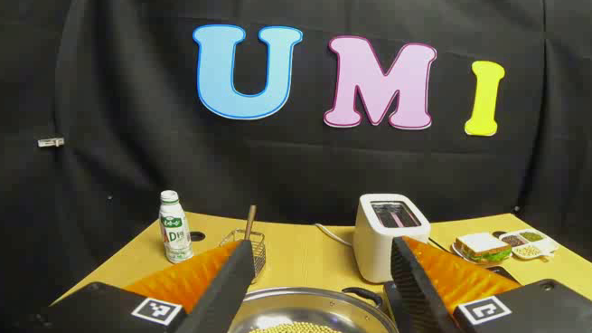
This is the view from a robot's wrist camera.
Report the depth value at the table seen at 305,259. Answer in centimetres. about 69.3 centimetres
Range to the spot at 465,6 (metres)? about 0.762 metres
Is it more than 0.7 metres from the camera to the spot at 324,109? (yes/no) yes
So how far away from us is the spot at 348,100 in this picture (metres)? about 0.865 metres
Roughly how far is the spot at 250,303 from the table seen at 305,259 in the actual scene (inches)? about 9.3 inches
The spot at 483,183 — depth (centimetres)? about 93.7 centimetres
